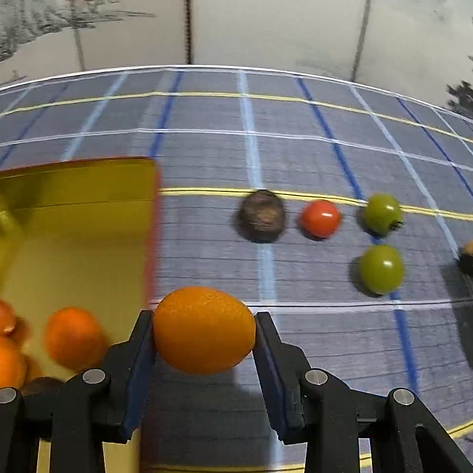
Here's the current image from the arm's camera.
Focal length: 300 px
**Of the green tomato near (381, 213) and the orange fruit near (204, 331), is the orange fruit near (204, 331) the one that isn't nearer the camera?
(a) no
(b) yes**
a

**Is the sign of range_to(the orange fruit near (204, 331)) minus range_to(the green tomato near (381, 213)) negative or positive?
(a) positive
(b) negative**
b

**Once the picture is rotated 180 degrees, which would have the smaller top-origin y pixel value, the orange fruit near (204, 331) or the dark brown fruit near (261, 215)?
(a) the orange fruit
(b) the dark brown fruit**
a

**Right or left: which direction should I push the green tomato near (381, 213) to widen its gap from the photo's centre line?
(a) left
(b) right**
b

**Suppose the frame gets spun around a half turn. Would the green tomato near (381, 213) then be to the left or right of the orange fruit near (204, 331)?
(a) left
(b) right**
a

